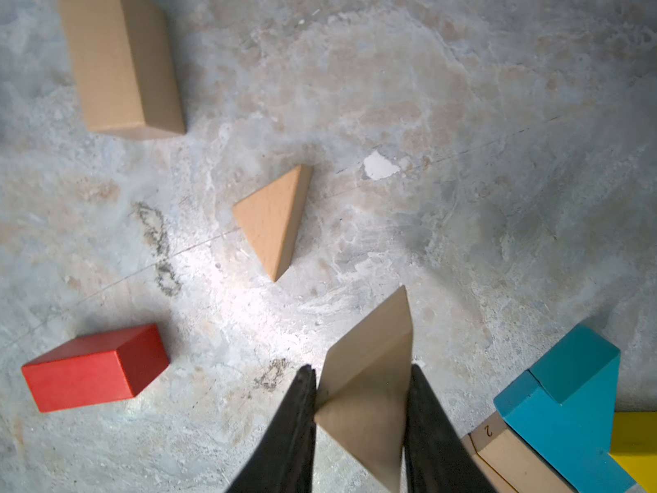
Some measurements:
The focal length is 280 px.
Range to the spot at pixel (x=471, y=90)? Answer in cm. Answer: 14.3 centimetres
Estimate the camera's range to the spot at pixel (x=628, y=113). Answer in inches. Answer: 5.3 inches
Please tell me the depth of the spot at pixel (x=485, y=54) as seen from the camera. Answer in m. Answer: 0.140 metres
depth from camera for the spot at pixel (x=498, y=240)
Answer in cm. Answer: 15.4 centimetres
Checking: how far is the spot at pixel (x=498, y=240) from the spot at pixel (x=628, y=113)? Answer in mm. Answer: 93 millimetres
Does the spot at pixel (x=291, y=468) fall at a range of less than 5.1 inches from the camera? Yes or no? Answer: yes
